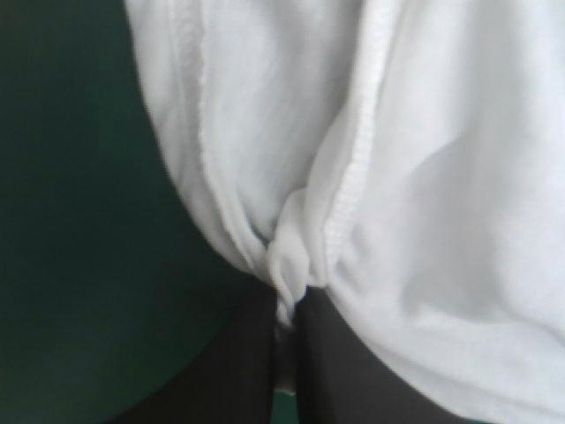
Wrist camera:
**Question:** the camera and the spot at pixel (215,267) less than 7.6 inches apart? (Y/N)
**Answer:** Y

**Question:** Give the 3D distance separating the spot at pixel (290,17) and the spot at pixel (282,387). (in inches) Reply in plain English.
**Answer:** As the crow flies, the spot at pixel (290,17) to the spot at pixel (282,387) is 4 inches.

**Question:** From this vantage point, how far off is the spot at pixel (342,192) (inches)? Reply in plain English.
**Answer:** From the lens, the spot at pixel (342,192) is about 4 inches away.

